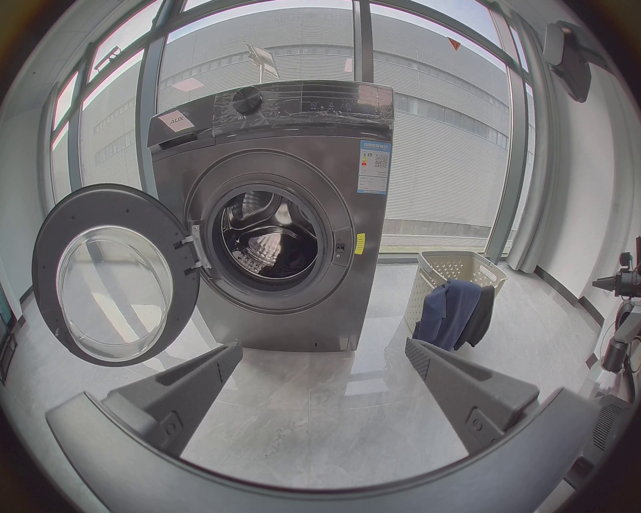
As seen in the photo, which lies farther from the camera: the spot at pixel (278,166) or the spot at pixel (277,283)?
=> Of the two, the spot at pixel (278,166) and the spot at pixel (277,283), the farther is the spot at pixel (277,283).
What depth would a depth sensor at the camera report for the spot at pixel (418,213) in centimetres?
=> The camera's distance to the spot at pixel (418,213) comes out to 120.0 centimeters.
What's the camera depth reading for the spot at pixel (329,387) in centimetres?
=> The depth of the spot at pixel (329,387) is 51.7 centimeters.
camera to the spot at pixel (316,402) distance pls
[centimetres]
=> From where the picture was taken, the spot at pixel (316,402) is about 46.7 centimeters away.
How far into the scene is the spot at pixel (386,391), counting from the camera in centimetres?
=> In this image, the depth of the spot at pixel (386,391) is roughly 48.9 centimeters.
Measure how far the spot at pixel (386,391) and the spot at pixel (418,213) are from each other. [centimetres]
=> distance from the spot at pixel (386,391) to the spot at pixel (418,213) is roughly 119.1 centimeters
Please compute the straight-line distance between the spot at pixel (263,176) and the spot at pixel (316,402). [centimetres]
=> The direct distance between the spot at pixel (263,176) and the spot at pixel (316,402) works out to 68.1 centimeters.
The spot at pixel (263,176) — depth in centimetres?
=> The camera is separated from the spot at pixel (263,176) by 34.8 centimeters.
